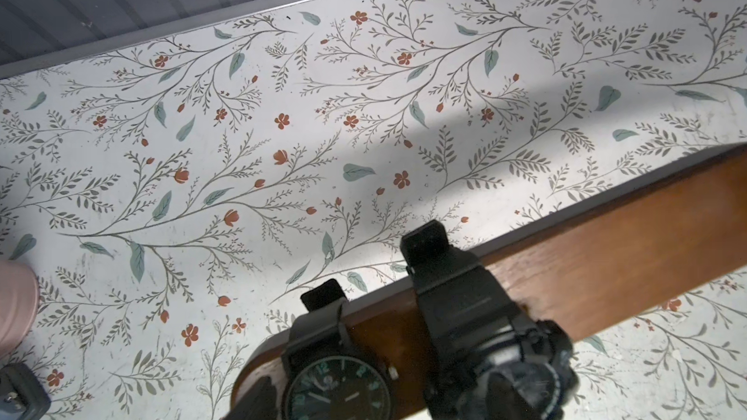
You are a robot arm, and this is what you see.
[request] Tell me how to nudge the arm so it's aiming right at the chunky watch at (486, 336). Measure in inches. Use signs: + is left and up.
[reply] [-1.4, 0.5]
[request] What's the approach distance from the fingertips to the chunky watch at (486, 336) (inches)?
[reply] 0.4
